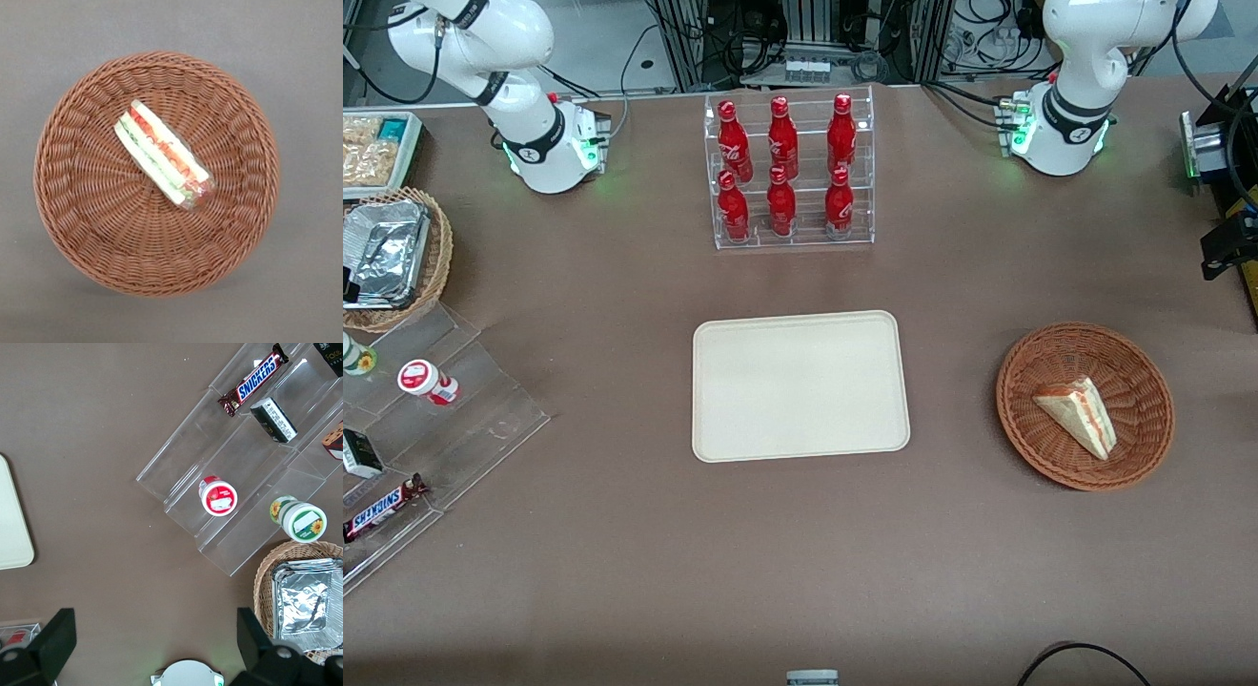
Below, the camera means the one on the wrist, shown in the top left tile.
The round reddish-brown wicker basket at (97, 215) has a depth from the camera of 58.8 centimetres.
Along the camera's viewing axis, the sandwich at (164, 157) is 49.5 centimetres out.
Along the camera's viewing axis, the point at (180, 273) is 57.4 centimetres out.
The estimated depth of the point at (332, 44) from the camera is 59.4 centimetres.
The camera depth at the point at (332, 254) is 61.8 centimetres.
The Euclidean distance from the sandwich at (164, 157) to the round reddish-brown wicker basket at (97, 215) measures 14.8 centimetres.
The distance from the camera to the point at (102, 238) is 58.8 centimetres.
